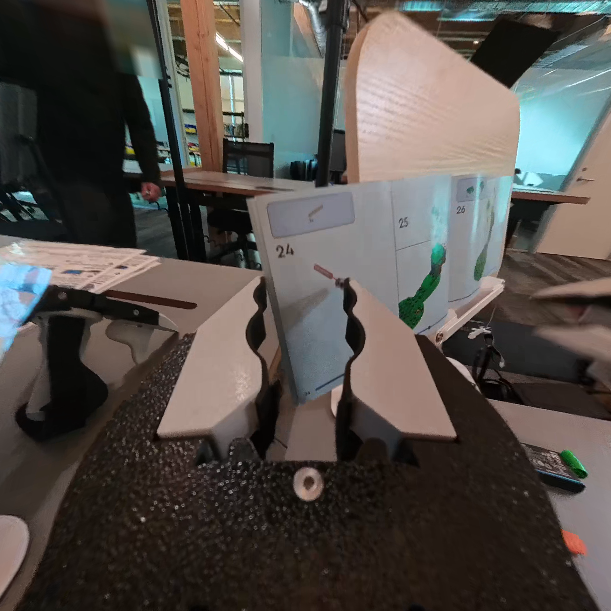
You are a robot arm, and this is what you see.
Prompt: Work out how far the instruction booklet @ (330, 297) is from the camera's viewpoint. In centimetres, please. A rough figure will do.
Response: 16

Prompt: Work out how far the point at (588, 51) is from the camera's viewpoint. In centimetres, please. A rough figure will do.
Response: 255

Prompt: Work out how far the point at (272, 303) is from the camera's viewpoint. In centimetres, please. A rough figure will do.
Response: 14

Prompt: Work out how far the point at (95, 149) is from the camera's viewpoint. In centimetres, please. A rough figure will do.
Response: 104

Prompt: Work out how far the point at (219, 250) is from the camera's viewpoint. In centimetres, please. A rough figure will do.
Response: 237

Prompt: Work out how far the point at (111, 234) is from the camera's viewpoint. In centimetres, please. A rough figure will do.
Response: 120

